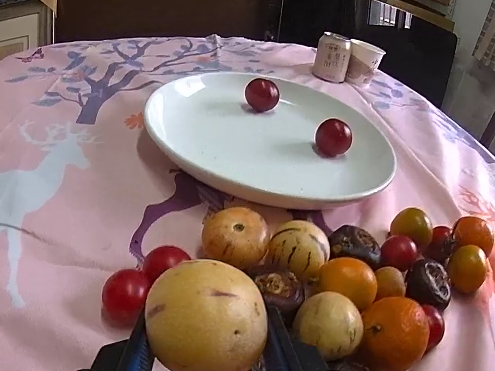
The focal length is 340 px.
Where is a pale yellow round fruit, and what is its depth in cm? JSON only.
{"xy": [206, 320], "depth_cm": 9.2}
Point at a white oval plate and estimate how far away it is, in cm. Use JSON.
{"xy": [213, 149], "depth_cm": 31.1}
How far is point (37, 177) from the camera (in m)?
0.259
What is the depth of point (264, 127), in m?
0.353
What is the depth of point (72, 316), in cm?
17.5
